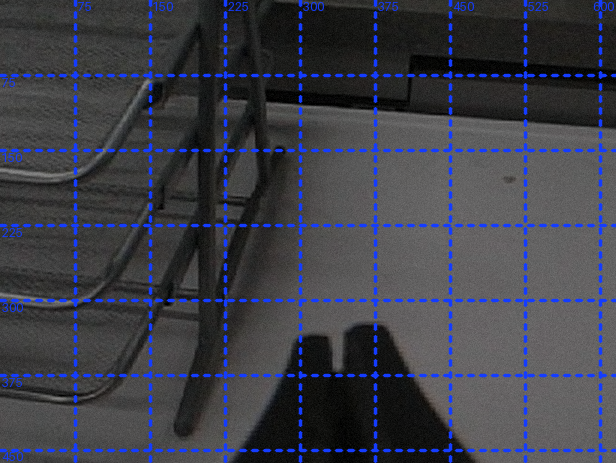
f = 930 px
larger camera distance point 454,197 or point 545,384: point 454,197
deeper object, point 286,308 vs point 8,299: point 286,308
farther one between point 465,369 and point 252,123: point 252,123
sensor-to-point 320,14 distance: 72.8cm
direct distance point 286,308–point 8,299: 19.3cm
